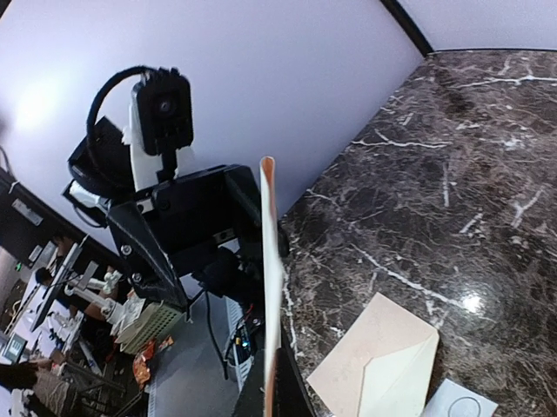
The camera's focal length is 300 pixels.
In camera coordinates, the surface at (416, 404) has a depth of 24 cm.
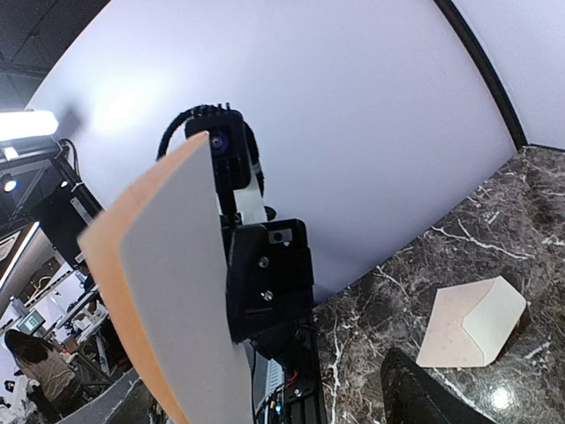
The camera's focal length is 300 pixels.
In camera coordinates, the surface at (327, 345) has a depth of 56 cm.
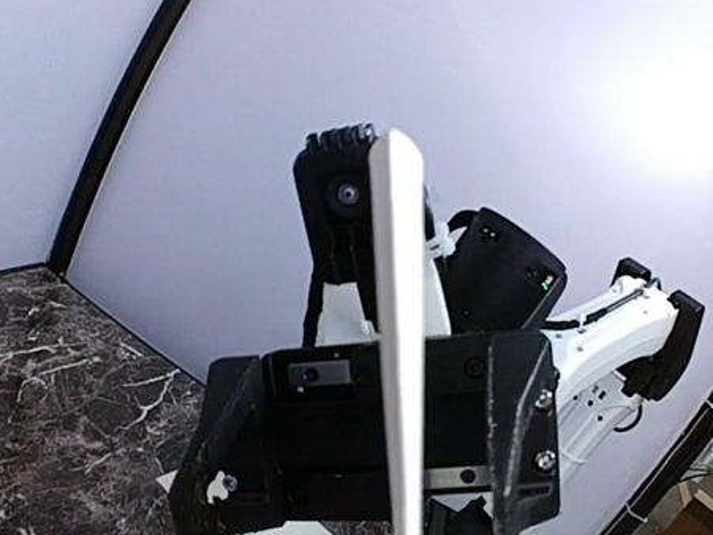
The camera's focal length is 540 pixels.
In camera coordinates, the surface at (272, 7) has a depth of 74 cm.
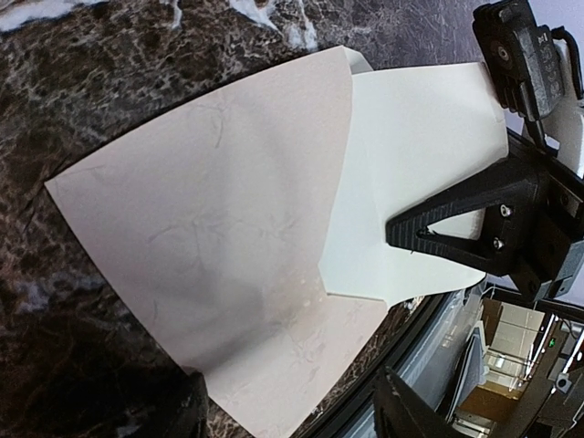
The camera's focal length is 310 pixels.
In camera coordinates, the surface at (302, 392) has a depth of 14 cm.
